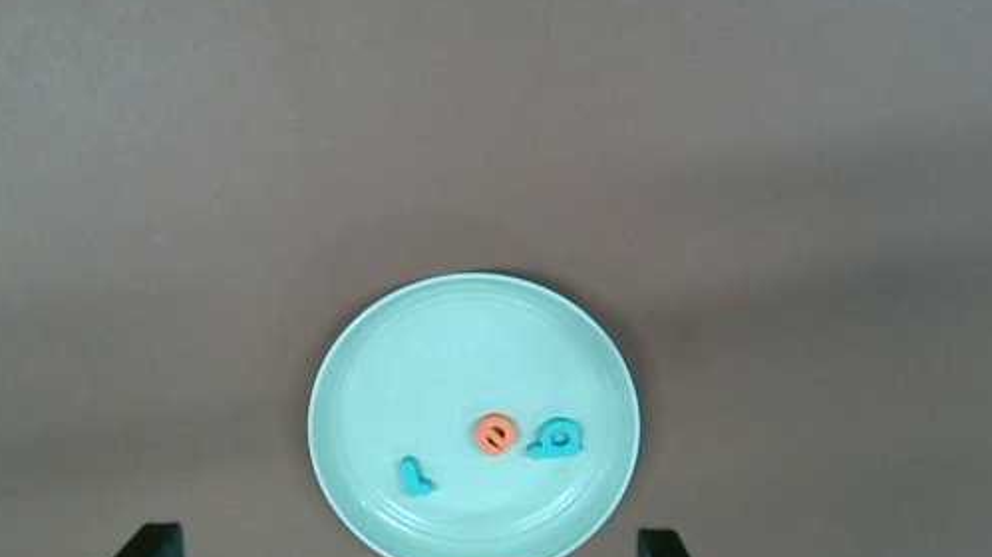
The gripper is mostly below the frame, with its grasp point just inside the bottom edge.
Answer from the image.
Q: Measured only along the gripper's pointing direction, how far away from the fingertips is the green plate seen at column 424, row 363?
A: 30 cm from the fingertips.
